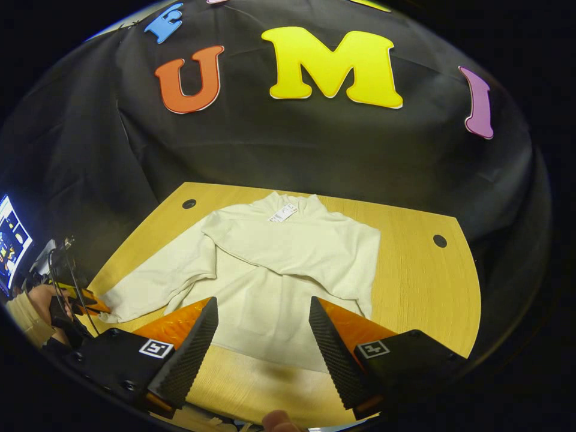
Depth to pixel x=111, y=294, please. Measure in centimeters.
That's 31.6 cm.
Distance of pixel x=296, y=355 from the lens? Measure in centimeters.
Its depth is about 25.6 cm.
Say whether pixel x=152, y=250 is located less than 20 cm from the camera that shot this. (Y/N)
N
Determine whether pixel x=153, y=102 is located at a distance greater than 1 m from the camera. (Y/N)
N
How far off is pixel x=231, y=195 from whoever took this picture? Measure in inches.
About 27.0 in from the camera.
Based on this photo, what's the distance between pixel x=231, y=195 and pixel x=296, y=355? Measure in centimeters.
I get 60.8 cm.
